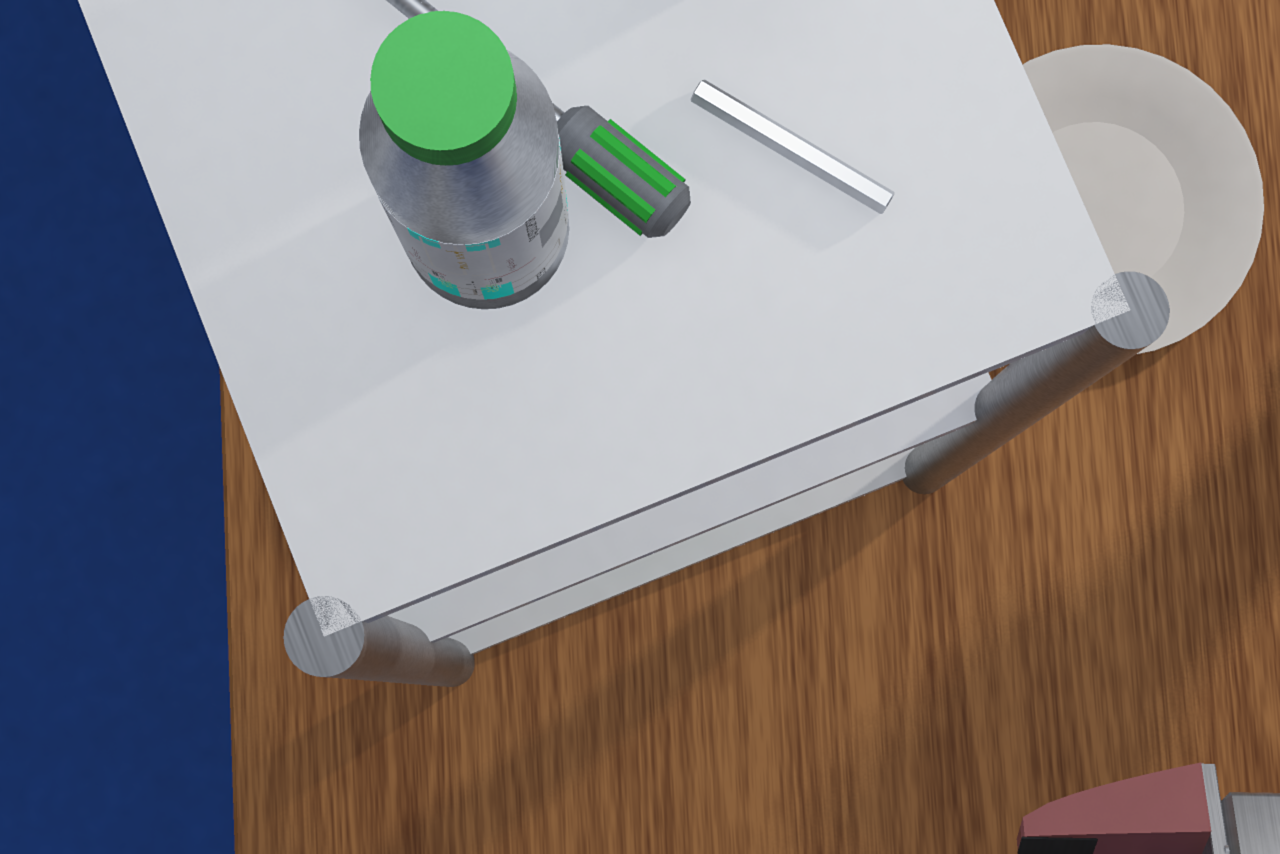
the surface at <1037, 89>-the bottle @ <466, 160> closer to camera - The bottle @ <466, 160>.
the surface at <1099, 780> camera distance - 98 centimeters.
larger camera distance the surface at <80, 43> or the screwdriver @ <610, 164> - The surface at <80, 43>.
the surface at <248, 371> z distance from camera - 58 centimeters.
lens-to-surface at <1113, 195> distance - 101 centimeters.
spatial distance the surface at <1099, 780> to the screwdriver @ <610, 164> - 52 centimeters.
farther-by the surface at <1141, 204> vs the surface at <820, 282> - 42 centimeters.
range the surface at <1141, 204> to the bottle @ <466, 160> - 62 centimeters.
